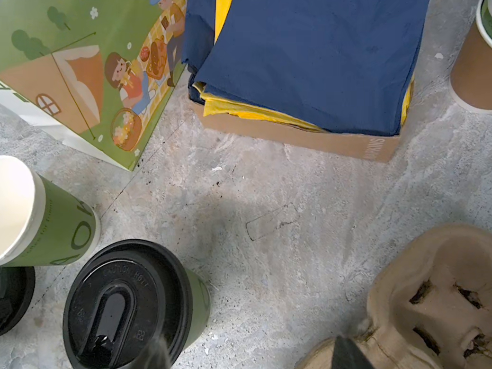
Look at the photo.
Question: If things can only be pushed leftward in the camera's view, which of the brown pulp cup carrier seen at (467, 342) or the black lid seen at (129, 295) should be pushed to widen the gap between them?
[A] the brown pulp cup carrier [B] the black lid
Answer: B

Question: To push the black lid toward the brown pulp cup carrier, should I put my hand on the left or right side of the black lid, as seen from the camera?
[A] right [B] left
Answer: B

